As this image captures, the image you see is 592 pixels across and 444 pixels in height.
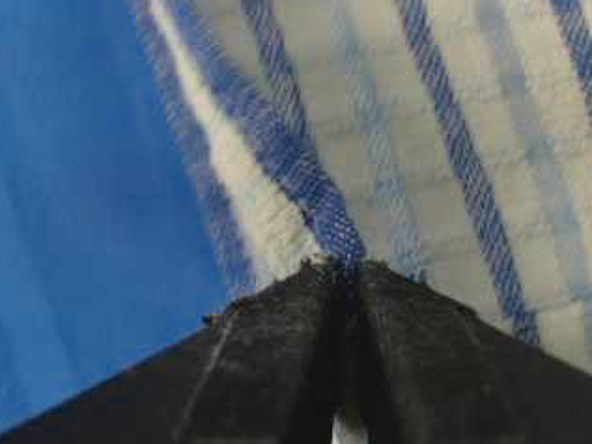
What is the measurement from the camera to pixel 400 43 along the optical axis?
8.47 inches

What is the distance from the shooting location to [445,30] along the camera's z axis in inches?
8.42

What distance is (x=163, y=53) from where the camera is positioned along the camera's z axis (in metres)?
0.225

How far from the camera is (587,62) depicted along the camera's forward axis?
0.210 m

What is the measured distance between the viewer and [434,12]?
0.703 ft

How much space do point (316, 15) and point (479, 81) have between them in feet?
0.103

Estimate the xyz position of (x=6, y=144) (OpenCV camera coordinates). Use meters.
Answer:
(-0.056, -0.015, 0.236)

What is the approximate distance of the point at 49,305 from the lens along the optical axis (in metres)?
0.231

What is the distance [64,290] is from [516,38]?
96 mm

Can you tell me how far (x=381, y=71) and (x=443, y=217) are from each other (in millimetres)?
28

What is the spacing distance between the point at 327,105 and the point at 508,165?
3.4 centimetres

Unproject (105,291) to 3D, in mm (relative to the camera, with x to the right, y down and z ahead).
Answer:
(-36, 13, 228)

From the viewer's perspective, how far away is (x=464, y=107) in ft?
0.697

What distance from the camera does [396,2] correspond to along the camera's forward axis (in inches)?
8.49

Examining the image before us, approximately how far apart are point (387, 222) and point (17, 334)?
7.5 centimetres

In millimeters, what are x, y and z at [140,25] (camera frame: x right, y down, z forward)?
(-29, -37, 227)

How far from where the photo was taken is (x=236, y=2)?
0.725 ft

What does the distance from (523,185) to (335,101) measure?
1.44 inches
